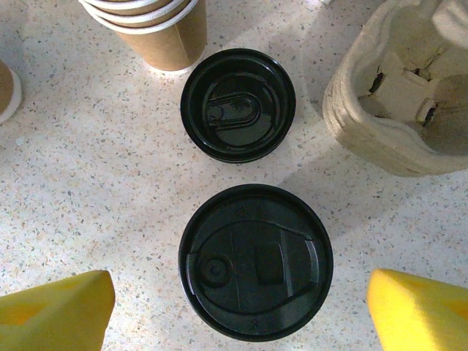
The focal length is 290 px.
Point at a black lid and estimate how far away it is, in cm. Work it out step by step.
Location: (256, 256)
Edges: (220, 192), (290, 332)
Apparent size = sqrt((290 - 220)^2 + (332 - 192)^2) = 157 px
True size: about 8.4 cm
Distance from the camera = focal length * true size / apparent size = 290 * 8.4 / 157 = 15.5 cm
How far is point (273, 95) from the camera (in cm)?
23.3
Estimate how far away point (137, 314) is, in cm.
25.2
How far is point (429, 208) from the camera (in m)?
0.251
